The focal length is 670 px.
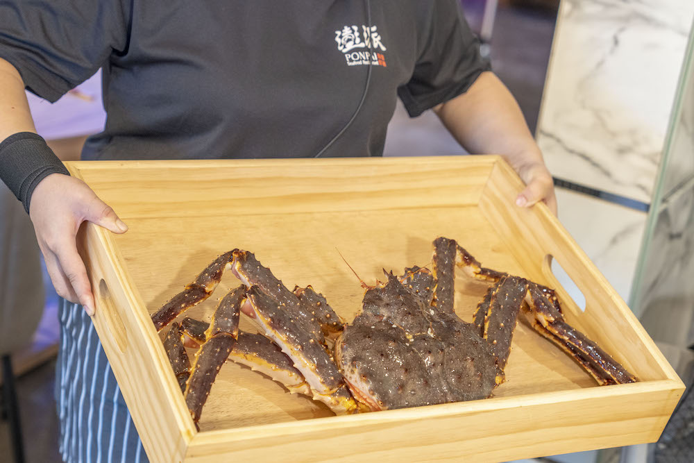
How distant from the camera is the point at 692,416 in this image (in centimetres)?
155

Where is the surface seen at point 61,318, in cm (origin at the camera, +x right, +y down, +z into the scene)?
(-54, 17, 127)

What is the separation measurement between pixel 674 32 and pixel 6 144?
1505mm

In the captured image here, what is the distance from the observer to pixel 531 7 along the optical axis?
3004 millimetres

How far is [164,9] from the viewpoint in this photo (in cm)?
108

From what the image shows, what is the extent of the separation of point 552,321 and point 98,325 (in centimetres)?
68

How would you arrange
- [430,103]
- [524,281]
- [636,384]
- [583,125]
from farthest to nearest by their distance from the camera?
[583,125] > [430,103] > [524,281] > [636,384]

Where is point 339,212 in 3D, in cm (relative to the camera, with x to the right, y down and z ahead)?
(-2, -4, 128)

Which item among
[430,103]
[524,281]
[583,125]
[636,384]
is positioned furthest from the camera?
[583,125]

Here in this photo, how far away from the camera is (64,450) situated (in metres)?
1.26

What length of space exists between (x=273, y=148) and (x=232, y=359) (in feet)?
1.51

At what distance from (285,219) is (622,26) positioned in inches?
43.0

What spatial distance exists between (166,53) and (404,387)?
65 cm

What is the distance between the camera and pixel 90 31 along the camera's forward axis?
1045mm

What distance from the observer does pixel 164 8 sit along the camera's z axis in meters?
1.08

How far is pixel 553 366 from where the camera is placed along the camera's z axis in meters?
1.04

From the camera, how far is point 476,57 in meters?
1.57

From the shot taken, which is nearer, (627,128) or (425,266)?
(425,266)

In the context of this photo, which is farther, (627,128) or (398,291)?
(627,128)

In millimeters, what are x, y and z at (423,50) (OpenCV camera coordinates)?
(167, -395, 1462)

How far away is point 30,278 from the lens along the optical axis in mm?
1904

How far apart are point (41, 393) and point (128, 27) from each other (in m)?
1.71

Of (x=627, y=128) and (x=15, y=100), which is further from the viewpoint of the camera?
(x=627, y=128)
